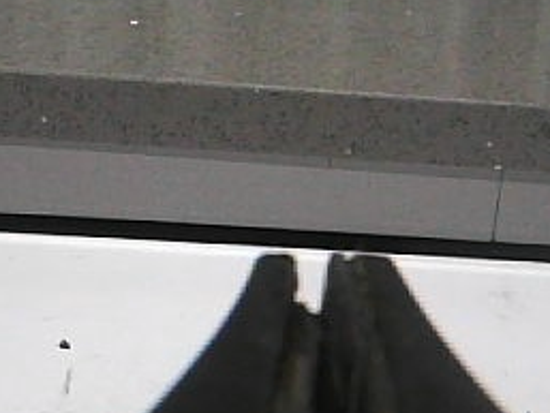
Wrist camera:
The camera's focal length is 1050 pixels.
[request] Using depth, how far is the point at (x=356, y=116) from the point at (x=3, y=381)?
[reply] 22.6 cm
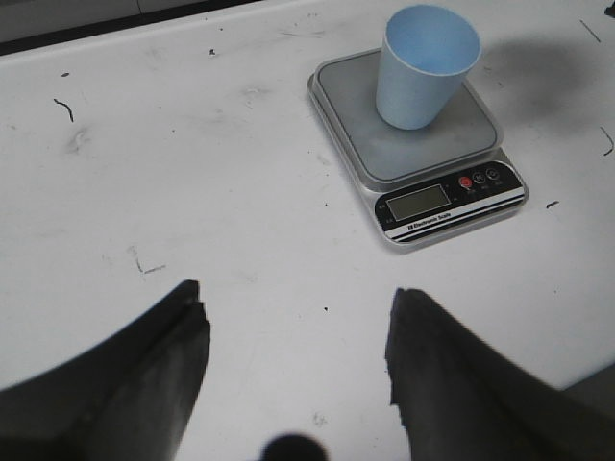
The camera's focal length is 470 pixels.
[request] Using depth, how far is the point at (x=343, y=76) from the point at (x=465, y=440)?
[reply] 40.7 cm
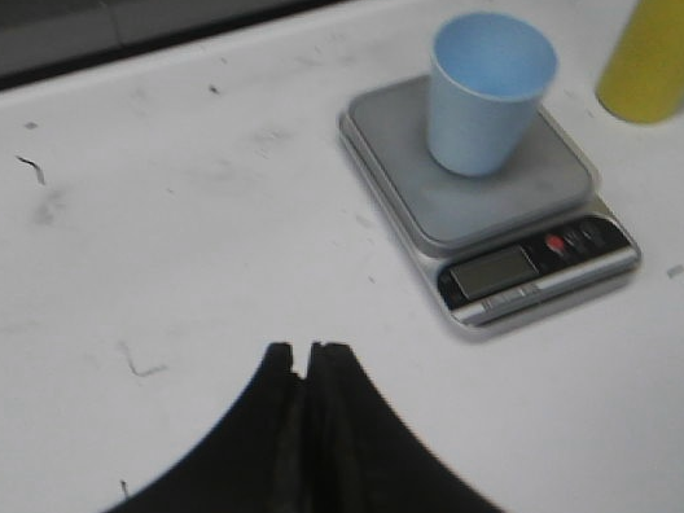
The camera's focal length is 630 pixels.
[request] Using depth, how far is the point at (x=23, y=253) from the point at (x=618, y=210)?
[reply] 43.0 cm
